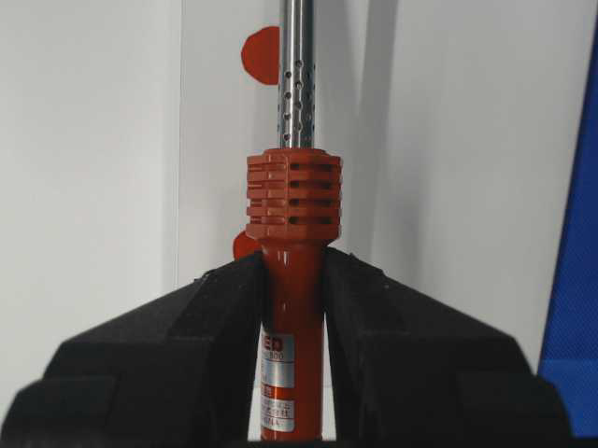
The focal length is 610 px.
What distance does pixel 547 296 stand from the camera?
0.235 metres

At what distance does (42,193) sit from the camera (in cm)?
20.3

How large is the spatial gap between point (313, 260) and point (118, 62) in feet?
0.310

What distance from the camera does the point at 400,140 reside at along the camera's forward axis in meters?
0.209

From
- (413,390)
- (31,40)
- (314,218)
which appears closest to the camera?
(413,390)

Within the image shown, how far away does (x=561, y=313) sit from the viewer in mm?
238

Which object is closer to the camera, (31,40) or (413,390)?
(413,390)

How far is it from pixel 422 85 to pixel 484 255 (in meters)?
0.068

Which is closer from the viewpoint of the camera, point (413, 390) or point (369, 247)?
point (413, 390)

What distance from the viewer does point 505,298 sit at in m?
0.233

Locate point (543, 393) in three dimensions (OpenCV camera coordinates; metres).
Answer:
(0.031, 0.020, 0.075)

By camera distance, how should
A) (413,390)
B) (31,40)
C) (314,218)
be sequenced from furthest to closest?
(31,40), (314,218), (413,390)

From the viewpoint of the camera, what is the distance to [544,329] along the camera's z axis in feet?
0.787

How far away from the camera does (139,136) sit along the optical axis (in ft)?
0.653

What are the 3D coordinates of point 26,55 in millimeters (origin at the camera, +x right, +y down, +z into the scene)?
(-83, -55, 188)

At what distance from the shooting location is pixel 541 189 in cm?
22.0

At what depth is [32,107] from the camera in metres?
0.194

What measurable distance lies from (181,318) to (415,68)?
5.49 inches

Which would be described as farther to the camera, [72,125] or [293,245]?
[72,125]

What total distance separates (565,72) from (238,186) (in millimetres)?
118

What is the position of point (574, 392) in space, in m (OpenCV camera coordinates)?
(0.115, 0.066, 0.251)

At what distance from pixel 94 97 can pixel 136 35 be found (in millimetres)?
24

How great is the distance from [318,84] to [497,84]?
62mm
